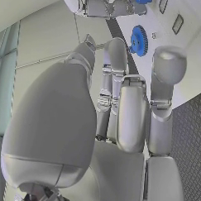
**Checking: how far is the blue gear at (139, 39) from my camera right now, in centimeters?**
Approx. 21.3 centimeters.

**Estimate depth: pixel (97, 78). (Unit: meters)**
Approx. 1.004 meters.

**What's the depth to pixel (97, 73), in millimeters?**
Approx. 1024 millimeters.

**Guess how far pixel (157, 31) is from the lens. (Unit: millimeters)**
Approx. 165 millimeters.

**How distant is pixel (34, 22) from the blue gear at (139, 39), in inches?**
Approx. 65.1 inches.

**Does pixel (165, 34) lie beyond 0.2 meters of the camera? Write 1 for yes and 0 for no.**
0

